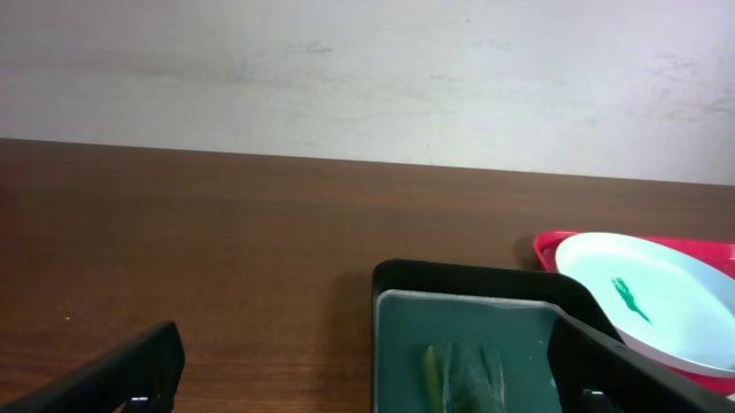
quick q: the spot at [46, 267] under 500 mm from the cam? Answer yes or no. Yes.
Which is nearer in depth, the sponge located at [466, 373] or the spot at [167, 266]? The sponge located at [466, 373].
Camera-to-spot at [270, 180] range? Approx. 538 mm.
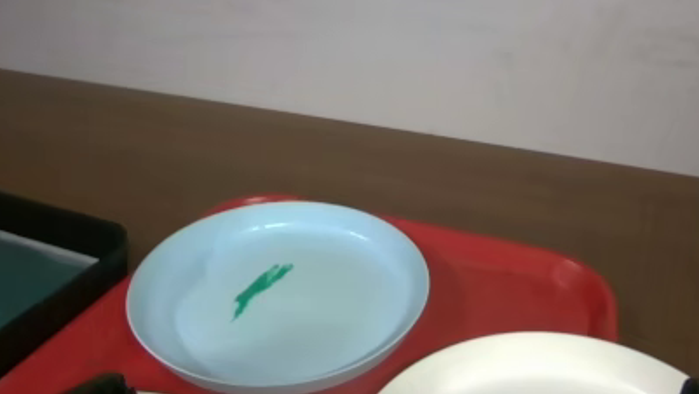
quick q: the spot at [93, 27] under 300 mm from the cam? Answer yes or no. No.
Which is nearer in depth, the spot at [468, 178] or the spot at [251, 274]? The spot at [251, 274].
Camera-to-tray located at [511, 290] range? Approx. 389 mm.
